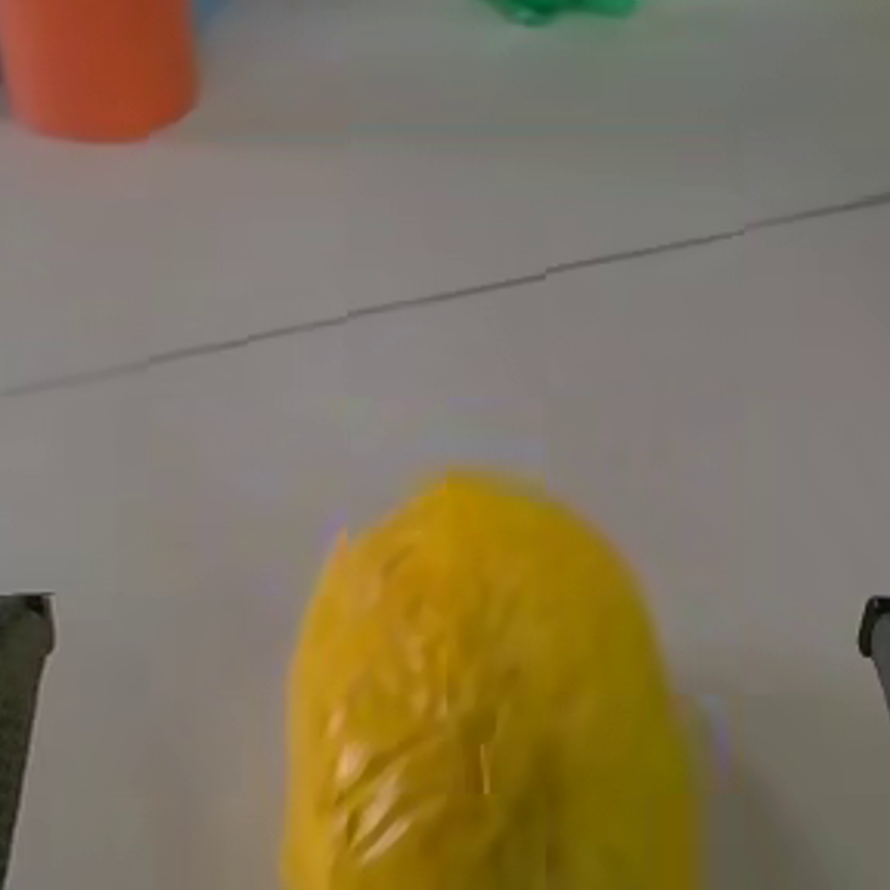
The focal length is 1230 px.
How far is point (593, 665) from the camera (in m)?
0.136
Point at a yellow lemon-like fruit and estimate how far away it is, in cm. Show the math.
Pixel: (488, 739)
Edge pixels: (289, 765), (695, 781)
Span in pixels = √((695 - 289)² + (781 - 765)²) = 406 px
Physical span ≈ 4.7 cm
Depth = focal length × physical span / span in pixels = 1230 × 4.7 / 406 = 14.2 cm
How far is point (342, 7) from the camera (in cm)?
35.5
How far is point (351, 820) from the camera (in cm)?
13.3
